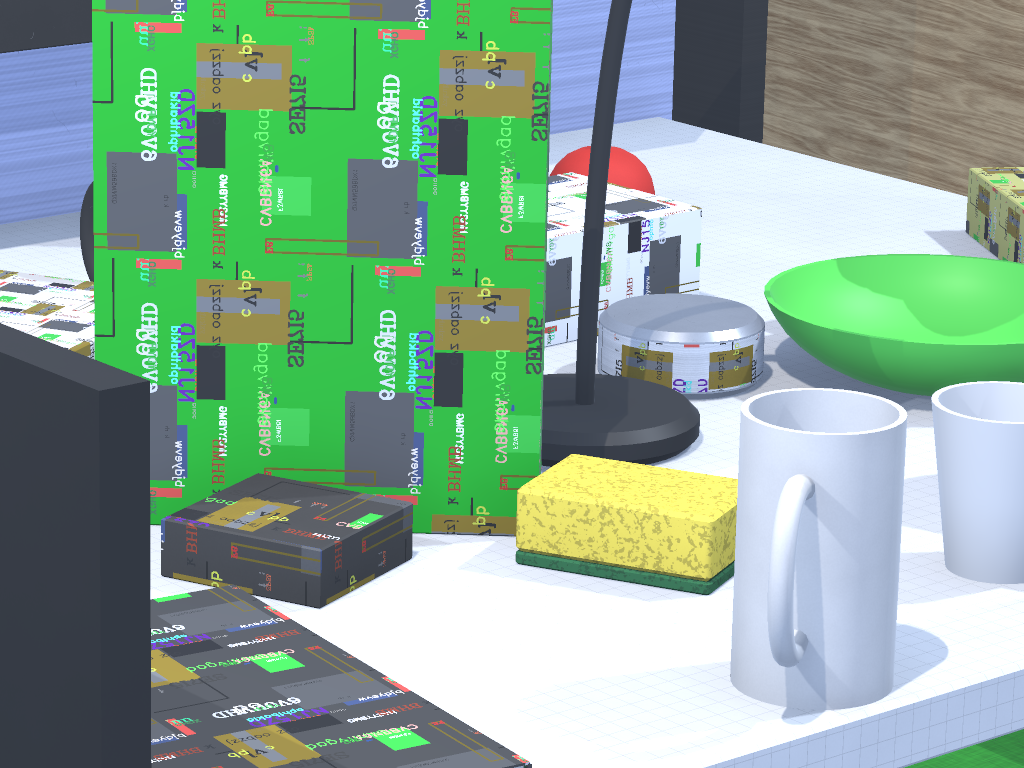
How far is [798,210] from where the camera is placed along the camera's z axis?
237.8 centimetres

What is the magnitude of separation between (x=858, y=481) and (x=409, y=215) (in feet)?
0.93

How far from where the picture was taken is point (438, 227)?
172.2 centimetres

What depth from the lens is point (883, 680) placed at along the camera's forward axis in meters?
1.57

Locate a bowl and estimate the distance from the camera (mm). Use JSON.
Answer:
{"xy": [907, 313], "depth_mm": 2093}

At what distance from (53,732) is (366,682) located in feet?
0.77

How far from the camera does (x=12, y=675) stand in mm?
1330

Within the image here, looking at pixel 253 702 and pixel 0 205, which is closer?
pixel 253 702

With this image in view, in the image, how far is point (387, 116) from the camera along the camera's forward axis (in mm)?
1709

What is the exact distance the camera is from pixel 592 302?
188.7 centimetres

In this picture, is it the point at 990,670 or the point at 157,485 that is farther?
the point at 157,485

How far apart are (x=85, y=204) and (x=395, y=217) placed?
37.3 centimetres

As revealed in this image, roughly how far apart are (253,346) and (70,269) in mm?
484

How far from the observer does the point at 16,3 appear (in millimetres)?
2121

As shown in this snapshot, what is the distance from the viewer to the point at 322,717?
1490 millimetres

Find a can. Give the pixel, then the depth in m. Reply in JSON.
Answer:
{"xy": [683, 343], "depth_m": 1.966}

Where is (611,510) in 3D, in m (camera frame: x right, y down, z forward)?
(0.043, 0.055, 1.697)

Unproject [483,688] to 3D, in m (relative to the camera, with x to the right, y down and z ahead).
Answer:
(-0.011, 0.122, 1.574)

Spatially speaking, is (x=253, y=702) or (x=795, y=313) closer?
(x=253, y=702)
